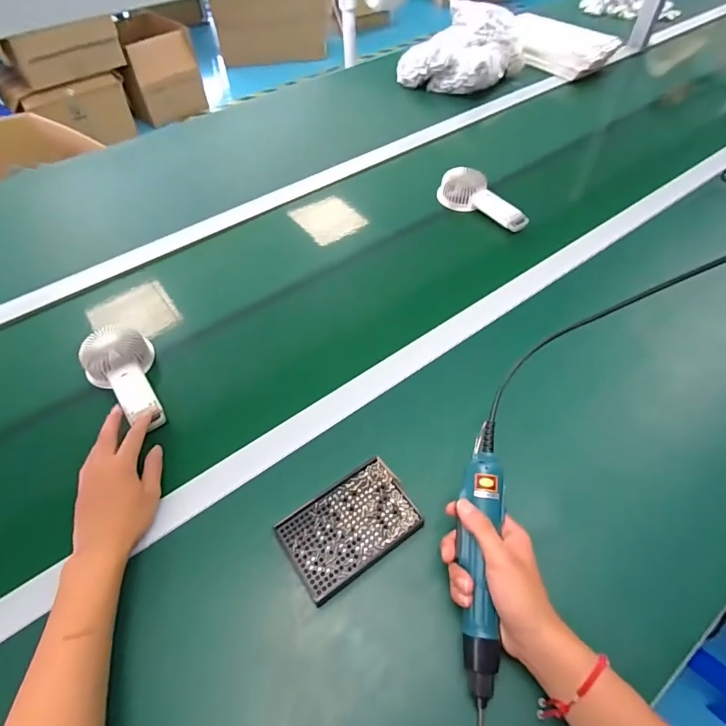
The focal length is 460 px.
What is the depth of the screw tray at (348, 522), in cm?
49.4
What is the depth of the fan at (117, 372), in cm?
61.3
